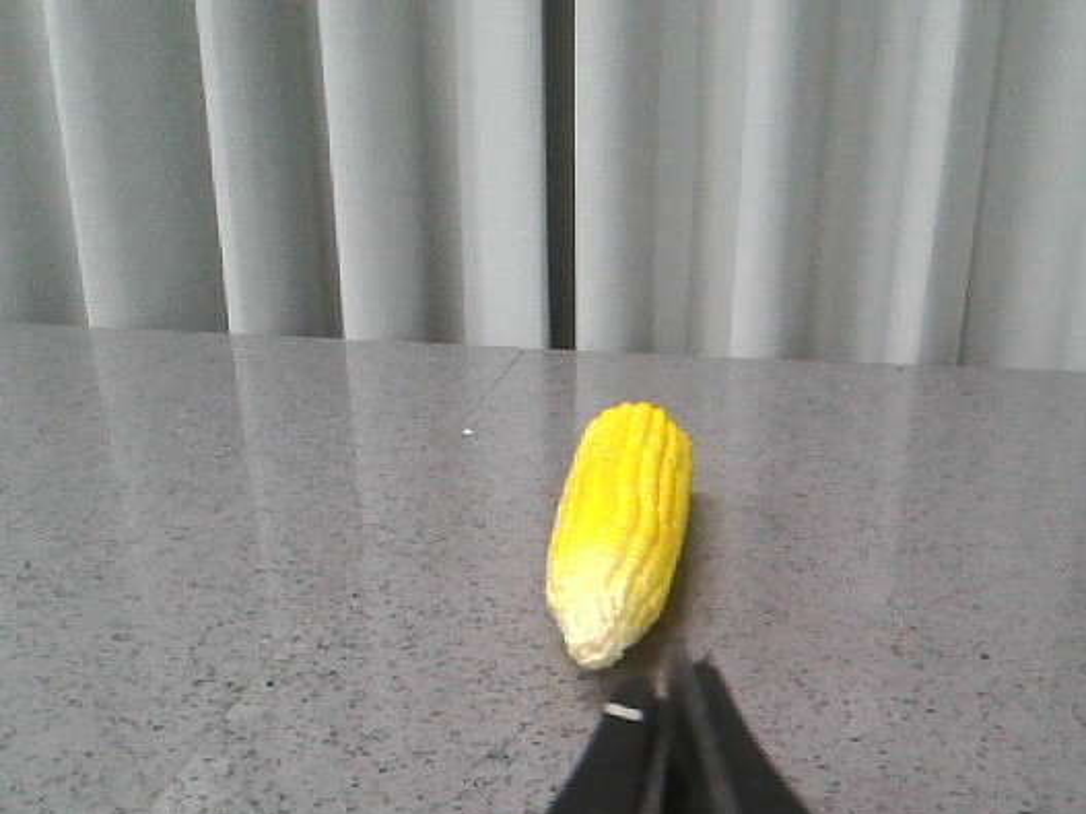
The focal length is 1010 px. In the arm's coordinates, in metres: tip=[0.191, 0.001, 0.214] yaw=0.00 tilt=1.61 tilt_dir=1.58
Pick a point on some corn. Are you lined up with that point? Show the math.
Corn: at (621, 526)
Spot straight below the gripper: below the picture
Offset right in the picture ≈ -0.016 m
Offset up in the picture ≈ 0.214 m
Picture right, in the arm's axes = (cos(yaw), sin(yaw)) = (cos(0.00), sin(0.00)) = (1.000, 0.000)
Picture up, in the arm's axes = (-sin(yaw), cos(yaw)) = (0.000, 1.000)
Move = offset right × picture right + offset up × picture up = -0.016 × (1.000, 0.000) + 0.214 × (0.000, 1.000) = (-0.016, 0.214) m
Goal = tip + move = (0.191, 0.001) + (-0.016, 0.214) = (0.175, 0.215) m
Distance to move = √((-0.016)² + 0.214²) = 0.215 m
Lined up (within 0.02 m)? 0.215 ≥ 0.02, so no
